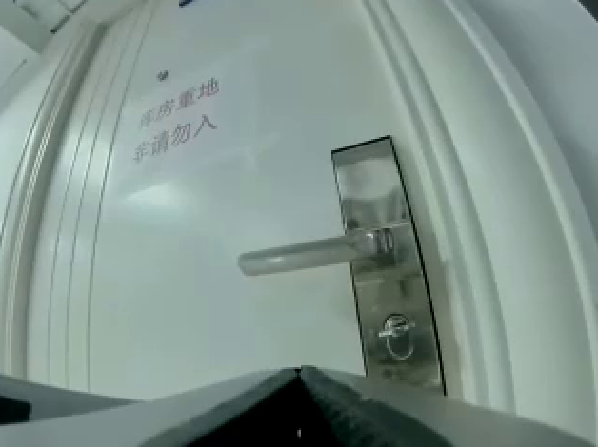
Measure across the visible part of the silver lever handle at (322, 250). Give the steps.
Real span ~ 12.9 cm
Edges: (238, 263), (393, 240)
Span in the image = sqrt((393 - 238)**2 + (263 - 240)**2) = 157 px
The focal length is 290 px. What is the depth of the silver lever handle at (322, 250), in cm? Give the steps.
Depth = focal length * real span / span in the image = 290 * 12.9 / 157 = 23.8 cm
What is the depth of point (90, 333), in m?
0.39
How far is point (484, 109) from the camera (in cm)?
21.9
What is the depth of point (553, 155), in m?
0.18
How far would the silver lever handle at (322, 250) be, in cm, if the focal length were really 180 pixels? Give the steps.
Depth = focal length * real span / span in the image = 180 * 12.9 / 157 = 14.8 cm
